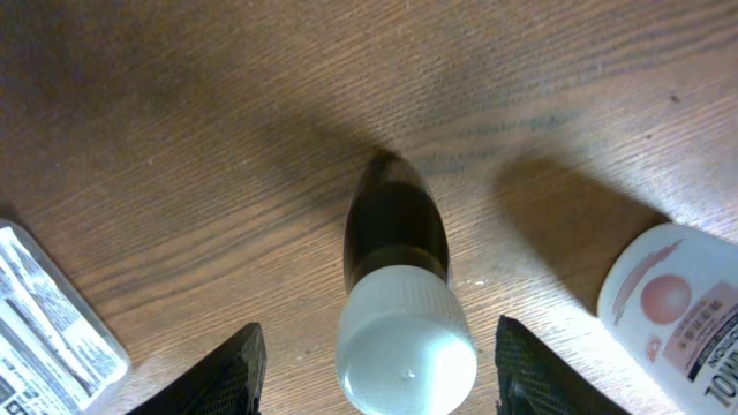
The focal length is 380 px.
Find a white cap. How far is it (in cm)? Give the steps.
Position in the image: (406, 355)
Edge pixels: (338, 340), (471, 340)
Size in the image = 471 - 338 = 133 px
Real size ~ 2.7 cm
Distance from the camera = focal length * real size / size in the image = 380 * 2.7 / 133 = 7.7 cm
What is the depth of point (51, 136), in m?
0.18
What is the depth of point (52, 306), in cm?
18.0
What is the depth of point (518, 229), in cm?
18.3
